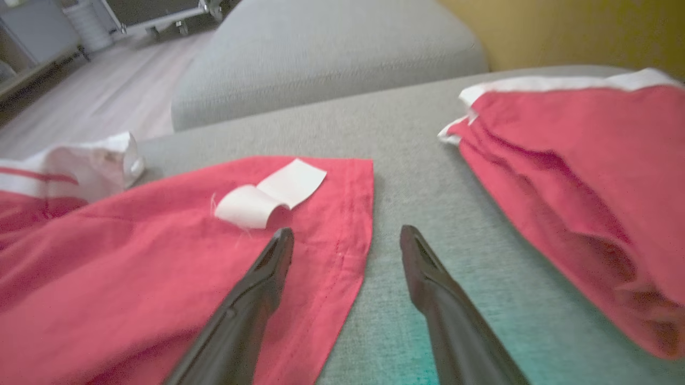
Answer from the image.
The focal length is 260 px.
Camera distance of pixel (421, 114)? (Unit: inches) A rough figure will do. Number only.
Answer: 9
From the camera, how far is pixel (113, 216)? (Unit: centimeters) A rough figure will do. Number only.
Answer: 14
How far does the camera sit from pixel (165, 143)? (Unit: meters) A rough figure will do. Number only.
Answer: 0.25
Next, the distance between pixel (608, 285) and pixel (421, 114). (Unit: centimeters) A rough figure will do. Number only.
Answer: 18
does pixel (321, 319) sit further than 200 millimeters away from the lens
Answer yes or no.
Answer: No.
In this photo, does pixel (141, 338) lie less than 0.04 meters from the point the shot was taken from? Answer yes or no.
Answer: No.
